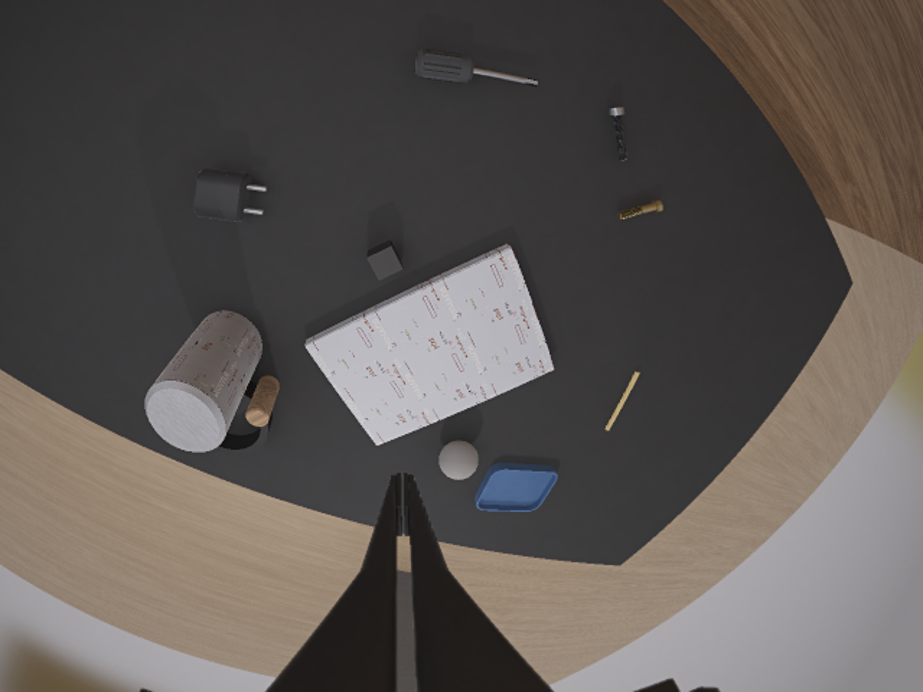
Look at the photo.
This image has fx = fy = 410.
<question>Which way, and how far, should the hand shift sideways to be centered on the screwdriver located at (x=457, y=68)? Tell me briefly.</question>
<answer>Roughly 1.6 inches to the right.</answer>
<question>Which way, and how far, should the hand shift sideways to be centered on the book? Tell me briefly.</question>
<answer>Roughly 1.3 inches to the right.</answer>
<question>Which way, and how far, should the hand shift sideways to be centered on the ball? Tell me briefly.</question>
<answer>Roughly 2.4 inches to the right.</answer>
<question>Which way, and how far, should the hand shift sideways to be centered on the block? Tell me briefly.</question>
<answer>Roughly 0.5 inches to the left.</answer>
<question>Which way, and how far, should the hand shift sideways to be centered on the can located at (x=205, y=382)? Tell me briefly.</question>
<answer>Roughly 5.3 inches to the left.</answer>
